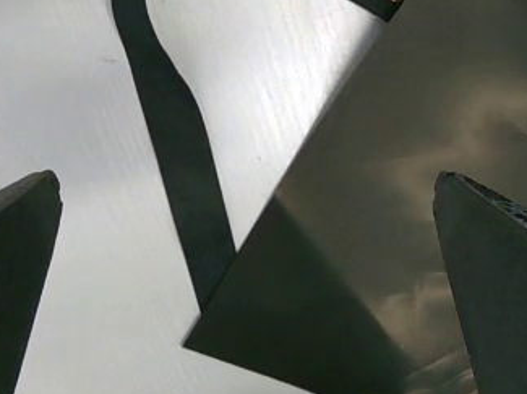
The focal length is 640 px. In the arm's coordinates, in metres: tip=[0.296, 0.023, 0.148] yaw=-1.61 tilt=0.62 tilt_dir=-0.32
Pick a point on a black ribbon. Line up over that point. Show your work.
Black ribbon: pixel (161, 55)
Going straight down, the gripper lands at: (186, 65)
Gap right in the picture: about -0.010 m
Gap up in the picture: about 0.005 m
Picture right, in the arm's axes = (cos(yaw), sin(yaw)) = (cos(-1.61), sin(-1.61)) = (-0.039, -0.999)
Picture up, in the arm's axes = (-sin(yaw), cos(yaw)) = (0.999, -0.039)
Move = gap right * picture right + gap up * picture up = -0.010 * (-0.039, -0.999) + 0.005 * (0.999, -0.039) = (0.005, 0.010) m
New position = tip + move = (0.296, 0.023) + (0.005, 0.010) = (0.301, 0.033) m
Length of the move = sqrt(0.005^2 + 0.010^2) = 0.011 m
Lined up already (within 0.02 m)? 0.011 < 0.02, so yes
